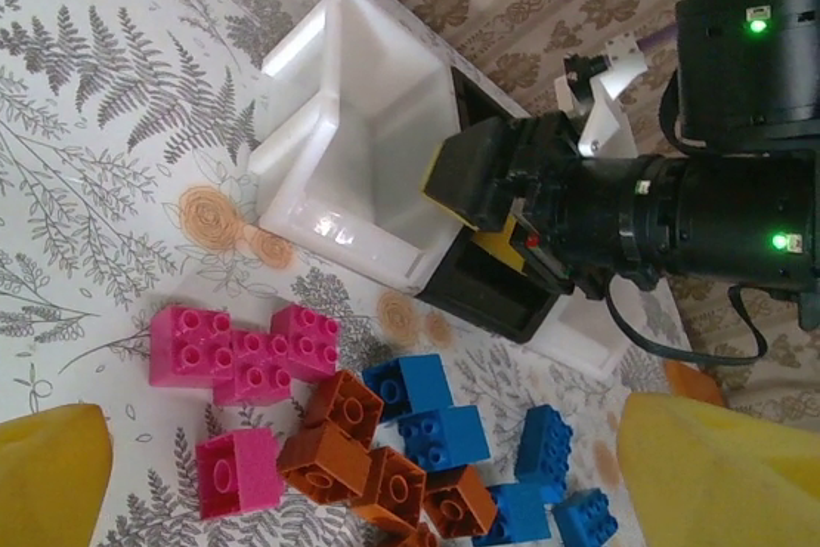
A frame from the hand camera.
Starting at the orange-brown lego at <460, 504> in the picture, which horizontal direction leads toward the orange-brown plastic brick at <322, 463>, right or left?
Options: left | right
left
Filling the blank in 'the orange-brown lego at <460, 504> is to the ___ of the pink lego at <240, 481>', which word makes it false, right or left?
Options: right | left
left
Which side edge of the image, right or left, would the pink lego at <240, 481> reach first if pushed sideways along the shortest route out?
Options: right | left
left
